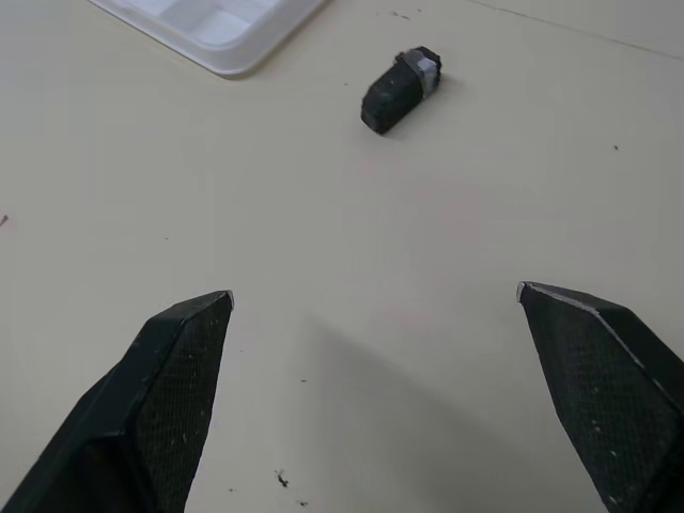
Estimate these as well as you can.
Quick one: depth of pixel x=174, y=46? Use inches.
8.8 inches
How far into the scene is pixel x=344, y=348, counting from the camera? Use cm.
14.1 centimetres
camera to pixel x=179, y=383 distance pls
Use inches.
2.7 inches
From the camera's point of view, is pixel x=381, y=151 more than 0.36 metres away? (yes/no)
No
